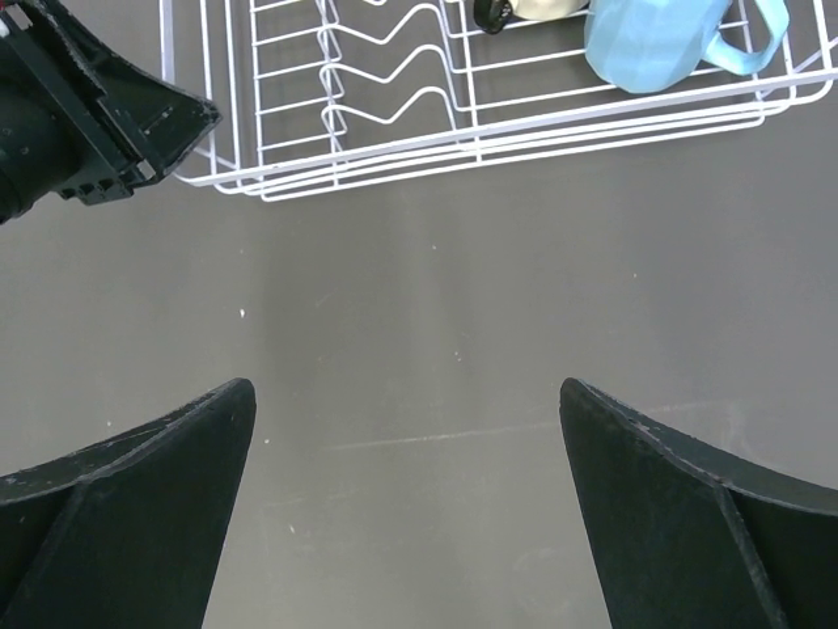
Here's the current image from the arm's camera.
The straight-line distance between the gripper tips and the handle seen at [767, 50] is 32.4 cm.
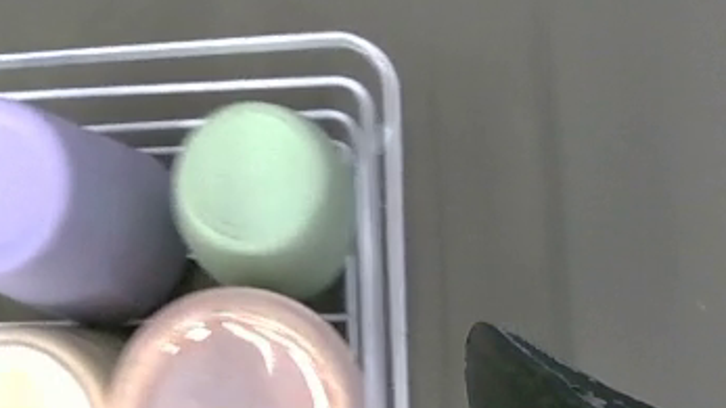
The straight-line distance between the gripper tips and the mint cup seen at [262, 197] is 13.3 cm.
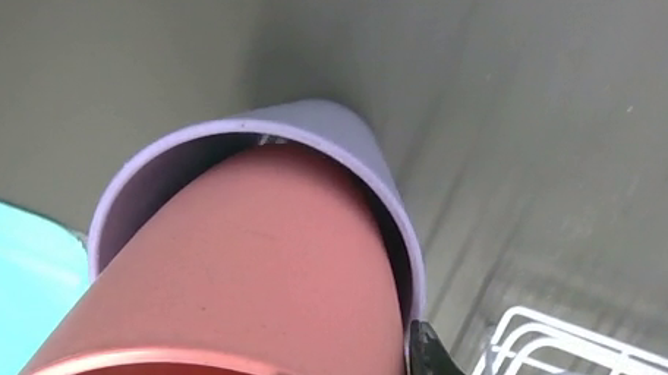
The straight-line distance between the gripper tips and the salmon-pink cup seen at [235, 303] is 6.6 cm.
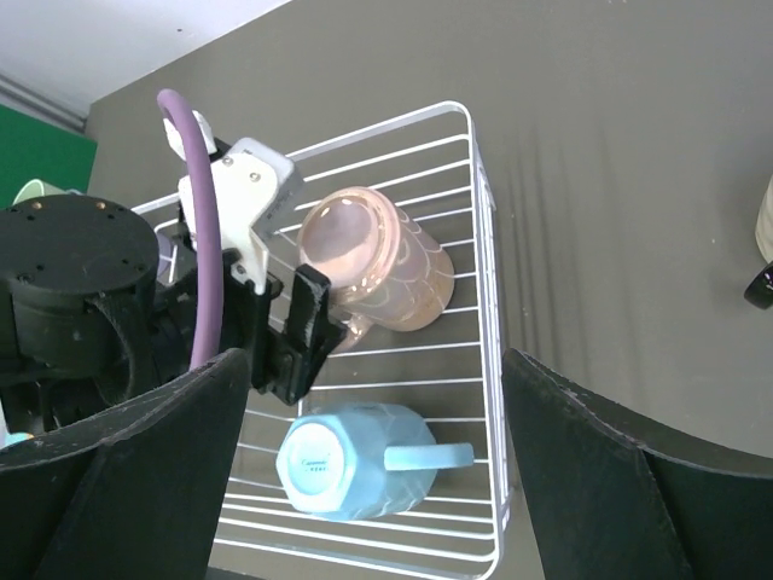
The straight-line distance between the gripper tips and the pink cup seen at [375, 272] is 15.2 cm.
